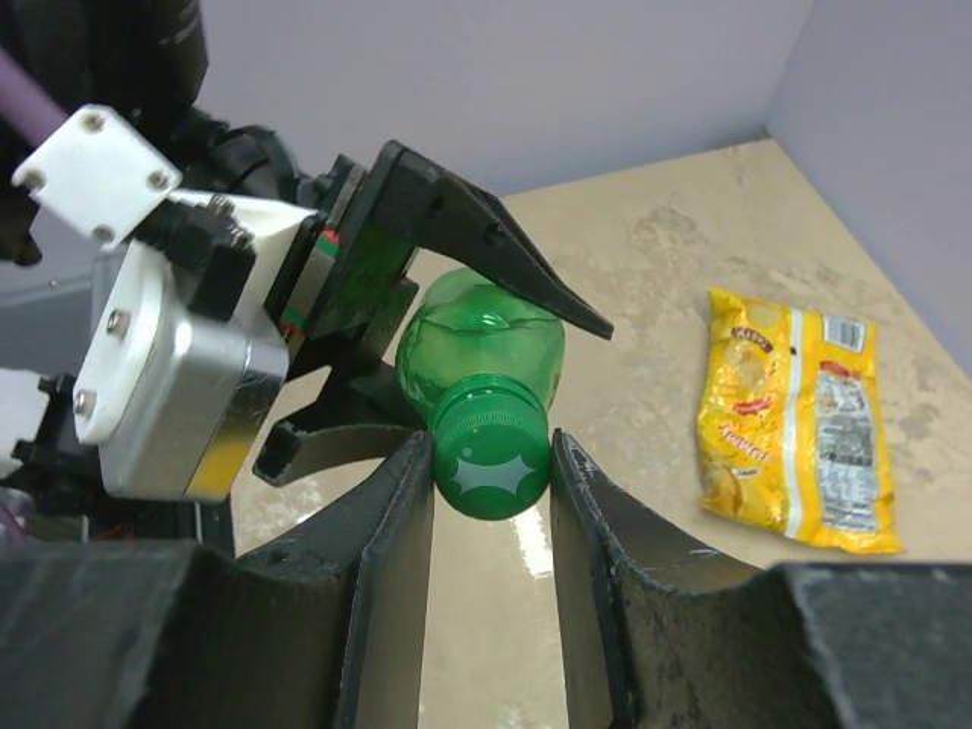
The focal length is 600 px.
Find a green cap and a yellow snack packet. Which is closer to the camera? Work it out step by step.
Green cap: pixel (488, 424), depth ≈ 13.4 cm
Yellow snack packet: pixel (792, 432), depth ≈ 53.2 cm
Comparison: 13.4 < 53.2
Closer to the camera: green cap
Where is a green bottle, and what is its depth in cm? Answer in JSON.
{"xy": [480, 353], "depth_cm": 18.8}
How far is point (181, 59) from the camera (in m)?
0.173
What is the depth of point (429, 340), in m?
0.198
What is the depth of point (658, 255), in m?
0.660
